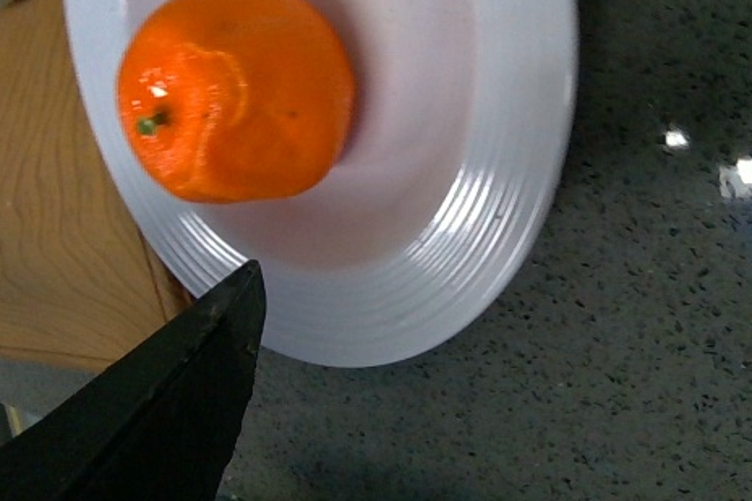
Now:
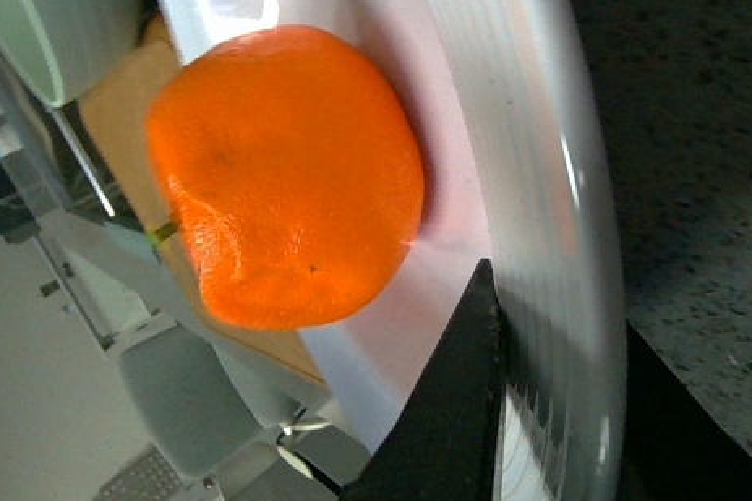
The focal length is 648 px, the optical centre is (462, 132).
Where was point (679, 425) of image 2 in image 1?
on the gripper
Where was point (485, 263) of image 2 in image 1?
on the gripper
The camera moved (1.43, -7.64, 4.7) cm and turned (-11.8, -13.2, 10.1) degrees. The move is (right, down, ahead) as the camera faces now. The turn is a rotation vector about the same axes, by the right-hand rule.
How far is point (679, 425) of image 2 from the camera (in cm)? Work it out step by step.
Same point in image 1: it moves with the camera, so can't triangulate
Depth by eye ≈ 6.7 cm
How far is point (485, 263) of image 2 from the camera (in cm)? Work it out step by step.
Same point in image 1: it moves with the camera, so can't triangulate
Depth by eye ≈ 10.2 cm
